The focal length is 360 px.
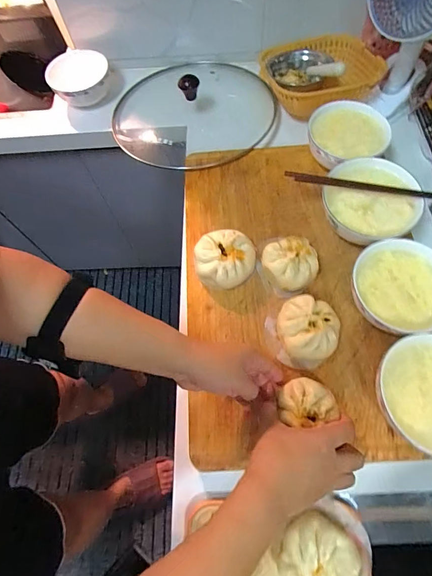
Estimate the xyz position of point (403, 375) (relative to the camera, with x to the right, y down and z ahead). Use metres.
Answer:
(0.217, 0.099, 0.427)

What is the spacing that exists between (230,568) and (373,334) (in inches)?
12.69

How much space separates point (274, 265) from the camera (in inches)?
19.62

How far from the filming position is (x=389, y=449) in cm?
44.7

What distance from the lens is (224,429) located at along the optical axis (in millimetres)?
461

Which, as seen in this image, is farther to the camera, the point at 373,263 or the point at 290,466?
the point at 373,263

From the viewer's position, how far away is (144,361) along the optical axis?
1.215ft

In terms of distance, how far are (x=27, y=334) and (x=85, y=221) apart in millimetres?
711

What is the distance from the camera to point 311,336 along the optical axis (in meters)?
0.46

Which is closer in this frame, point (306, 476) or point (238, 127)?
point (306, 476)

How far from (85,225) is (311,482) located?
0.87 m

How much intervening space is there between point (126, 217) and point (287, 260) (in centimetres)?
61.5

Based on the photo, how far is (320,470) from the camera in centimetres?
36.2

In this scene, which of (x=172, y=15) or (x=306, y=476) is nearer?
(x=306, y=476)

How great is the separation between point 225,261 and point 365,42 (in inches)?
21.86

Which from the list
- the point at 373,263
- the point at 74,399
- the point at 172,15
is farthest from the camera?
the point at 74,399

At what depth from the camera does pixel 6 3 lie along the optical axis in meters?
0.87

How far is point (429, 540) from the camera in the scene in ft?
1.41

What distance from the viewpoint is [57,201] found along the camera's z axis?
3.057 ft

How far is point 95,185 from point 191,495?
722 millimetres

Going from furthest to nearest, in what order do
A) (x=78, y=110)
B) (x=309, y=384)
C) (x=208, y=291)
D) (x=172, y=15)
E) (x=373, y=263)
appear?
(x=78, y=110) → (x=172, y=15) → (x=208, y=291) → (x=373, y=263) → (x=309, y=384)

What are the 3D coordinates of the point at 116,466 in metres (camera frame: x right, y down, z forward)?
(-0.324, 0.575, 1.232)

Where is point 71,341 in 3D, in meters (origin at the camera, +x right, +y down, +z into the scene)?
(-0.141, 0.050, 0.355)
